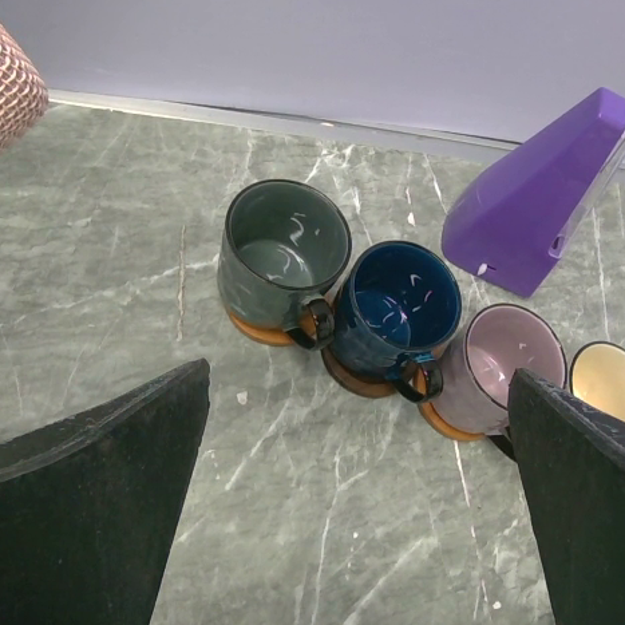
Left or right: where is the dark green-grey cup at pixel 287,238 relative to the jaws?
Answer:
Left
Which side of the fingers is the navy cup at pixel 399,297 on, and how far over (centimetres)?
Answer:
2.1 cm right
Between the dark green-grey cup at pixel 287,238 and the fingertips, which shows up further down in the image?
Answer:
The fingertips
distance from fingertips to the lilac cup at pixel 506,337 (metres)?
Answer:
Approx. 0.313 m
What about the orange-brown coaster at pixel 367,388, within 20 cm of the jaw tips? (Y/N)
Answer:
N
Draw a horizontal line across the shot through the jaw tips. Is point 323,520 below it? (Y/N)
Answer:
Y
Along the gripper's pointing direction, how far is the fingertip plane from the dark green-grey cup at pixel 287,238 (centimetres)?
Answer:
Approx. 23.9 cm
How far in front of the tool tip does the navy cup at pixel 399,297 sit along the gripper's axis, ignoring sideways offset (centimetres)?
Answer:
Approx. 21.3 cm
